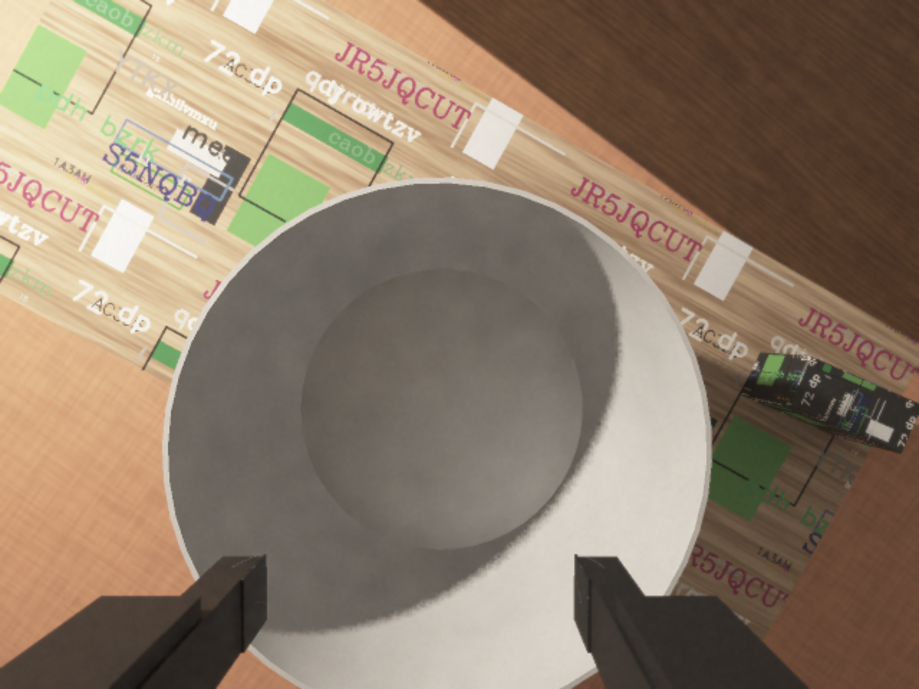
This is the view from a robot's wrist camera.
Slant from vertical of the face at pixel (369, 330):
90 degrees
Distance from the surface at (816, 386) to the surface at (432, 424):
8.2 inches
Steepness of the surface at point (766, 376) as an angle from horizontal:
90 degrees
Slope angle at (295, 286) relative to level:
82 degrees
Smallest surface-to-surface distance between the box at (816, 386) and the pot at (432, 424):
3.3 inches
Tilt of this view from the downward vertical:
2 degrees
